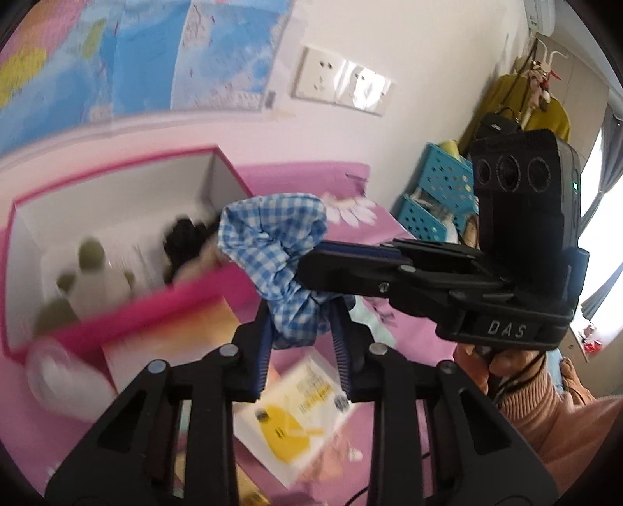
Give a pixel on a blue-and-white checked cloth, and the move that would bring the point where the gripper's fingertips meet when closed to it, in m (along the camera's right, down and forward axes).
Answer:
(278, 249), offset (-0.010, -0.033, -0.027)

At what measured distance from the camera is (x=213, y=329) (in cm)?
17.8

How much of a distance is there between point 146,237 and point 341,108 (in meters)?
0.383

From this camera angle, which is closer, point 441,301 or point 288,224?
point 441,301

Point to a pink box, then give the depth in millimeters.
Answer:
[128, 315], 130 millimeters

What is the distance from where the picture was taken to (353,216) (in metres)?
0.457

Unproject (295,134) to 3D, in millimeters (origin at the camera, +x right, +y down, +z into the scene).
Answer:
(-12, -188, 378)

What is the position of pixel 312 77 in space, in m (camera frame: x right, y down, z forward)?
(0.016, -0.257, 0.302)

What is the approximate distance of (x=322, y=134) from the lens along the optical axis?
0.414 m

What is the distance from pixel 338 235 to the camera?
398 mm

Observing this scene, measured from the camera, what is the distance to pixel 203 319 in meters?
0.181

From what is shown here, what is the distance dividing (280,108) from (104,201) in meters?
0.280

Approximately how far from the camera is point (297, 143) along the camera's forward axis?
0.397 metres

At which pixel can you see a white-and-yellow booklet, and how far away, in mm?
[295,413], 170 mm

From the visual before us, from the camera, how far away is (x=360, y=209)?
1.582 ft

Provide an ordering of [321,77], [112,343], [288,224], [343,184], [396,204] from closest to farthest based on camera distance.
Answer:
[288,224] → [112,343] → [321,77] → [343,184] → [396,204]

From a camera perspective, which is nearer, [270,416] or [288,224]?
[288,224]

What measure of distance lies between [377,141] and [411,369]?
56.1cm

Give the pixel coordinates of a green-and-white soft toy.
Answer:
(89,280)

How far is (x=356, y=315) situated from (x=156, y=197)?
0.302 m

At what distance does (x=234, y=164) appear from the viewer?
352 millimetres
